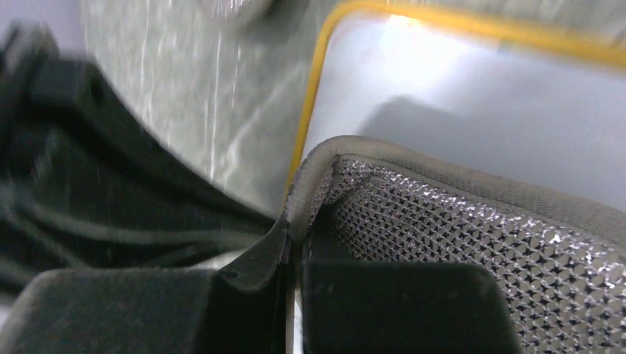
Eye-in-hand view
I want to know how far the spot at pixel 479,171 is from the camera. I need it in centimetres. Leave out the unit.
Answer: 9.7
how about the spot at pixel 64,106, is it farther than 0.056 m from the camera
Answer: yes
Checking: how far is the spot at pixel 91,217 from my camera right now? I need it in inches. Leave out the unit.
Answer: 3.9
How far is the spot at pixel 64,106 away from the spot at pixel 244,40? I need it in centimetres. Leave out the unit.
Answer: 10.0
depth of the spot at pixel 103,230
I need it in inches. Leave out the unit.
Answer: 4.0
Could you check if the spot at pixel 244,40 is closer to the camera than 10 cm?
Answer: no
